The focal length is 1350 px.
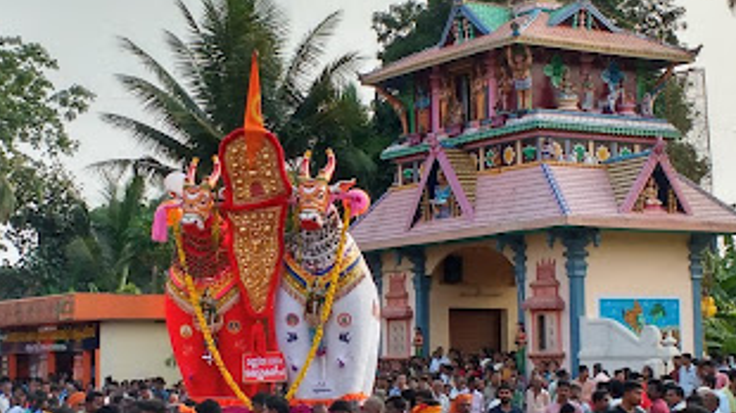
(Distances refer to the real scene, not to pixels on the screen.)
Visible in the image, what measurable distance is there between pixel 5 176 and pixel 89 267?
4.58m

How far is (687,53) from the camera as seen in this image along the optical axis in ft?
98.1

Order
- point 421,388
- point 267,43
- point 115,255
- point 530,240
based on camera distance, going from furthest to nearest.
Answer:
point 115,255
point 267,43
point 530,240
point 421,388

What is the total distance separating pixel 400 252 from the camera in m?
30.3

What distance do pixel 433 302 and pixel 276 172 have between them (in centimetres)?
1326

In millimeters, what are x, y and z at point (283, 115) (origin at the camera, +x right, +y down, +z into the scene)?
(-2049, -2216, 32820)

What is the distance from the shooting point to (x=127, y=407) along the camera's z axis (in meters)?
11.1

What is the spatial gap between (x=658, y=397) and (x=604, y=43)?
13981mm

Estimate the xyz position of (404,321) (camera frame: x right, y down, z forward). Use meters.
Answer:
(0.80, 2.55, 30.11)

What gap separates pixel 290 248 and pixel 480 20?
13.1 m

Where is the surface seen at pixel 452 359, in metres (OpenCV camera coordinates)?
(1.68, 3.07, 27.34)

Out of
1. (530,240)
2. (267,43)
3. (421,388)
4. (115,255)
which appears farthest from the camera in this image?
(115,255)

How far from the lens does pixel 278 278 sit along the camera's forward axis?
58.1 feet

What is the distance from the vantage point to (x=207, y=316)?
18162 mm

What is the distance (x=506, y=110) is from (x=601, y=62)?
2301 mm

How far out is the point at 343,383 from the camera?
1711 cm

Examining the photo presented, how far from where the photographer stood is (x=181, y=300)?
18137mm

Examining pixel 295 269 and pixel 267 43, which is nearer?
pixel 295 269

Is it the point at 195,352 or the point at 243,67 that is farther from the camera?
the point at 243,67

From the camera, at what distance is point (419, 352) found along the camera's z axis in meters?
29.5

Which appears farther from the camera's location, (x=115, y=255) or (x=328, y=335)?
(x=115, y=255)

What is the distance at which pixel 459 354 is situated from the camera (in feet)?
91.7

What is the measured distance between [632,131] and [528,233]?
11.5 ft
